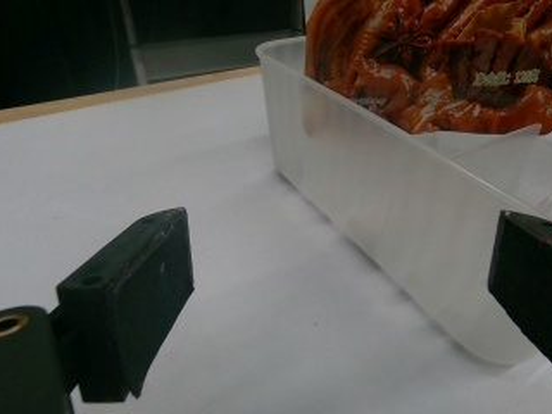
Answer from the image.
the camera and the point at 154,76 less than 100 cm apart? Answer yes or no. No.
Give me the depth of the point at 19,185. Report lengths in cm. 29.2 cm.
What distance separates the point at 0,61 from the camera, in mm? 1480 mm.
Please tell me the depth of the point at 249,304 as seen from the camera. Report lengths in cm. 20.2 cm.
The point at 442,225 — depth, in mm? 154 mm.
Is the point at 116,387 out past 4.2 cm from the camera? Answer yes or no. Yes.
